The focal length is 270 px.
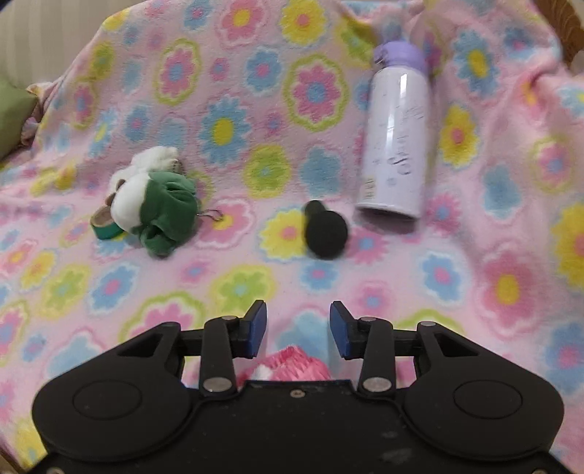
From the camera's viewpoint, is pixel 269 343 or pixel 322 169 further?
pixel 322 169

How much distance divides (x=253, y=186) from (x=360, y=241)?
125 millimetres

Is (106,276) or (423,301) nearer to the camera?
(423,301)

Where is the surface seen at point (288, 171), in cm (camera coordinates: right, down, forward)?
(-1.1, -7.2, 27.2)

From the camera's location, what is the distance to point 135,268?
210 millimetres

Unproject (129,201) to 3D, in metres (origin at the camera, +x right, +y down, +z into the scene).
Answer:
(-0.143, -0.034, 0.197)

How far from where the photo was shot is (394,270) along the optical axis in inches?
7.99

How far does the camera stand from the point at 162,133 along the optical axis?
0.896ft

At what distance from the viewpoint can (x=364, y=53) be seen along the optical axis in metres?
0.24

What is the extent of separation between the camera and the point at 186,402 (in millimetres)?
48

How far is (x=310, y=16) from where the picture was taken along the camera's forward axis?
214mm

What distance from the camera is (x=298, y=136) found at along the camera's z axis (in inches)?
10.30

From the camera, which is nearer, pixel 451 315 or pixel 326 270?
pixel 451 315

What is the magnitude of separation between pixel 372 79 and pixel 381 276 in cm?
21.1

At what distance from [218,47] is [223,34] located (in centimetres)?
1.7

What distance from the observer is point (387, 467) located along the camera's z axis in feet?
0.11

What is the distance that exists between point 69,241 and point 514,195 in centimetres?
44.2

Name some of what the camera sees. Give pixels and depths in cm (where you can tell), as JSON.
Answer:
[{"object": "blanket", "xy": [256, 109], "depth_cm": 25.7}, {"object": "pink-edged cloth", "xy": [288, 365]}]
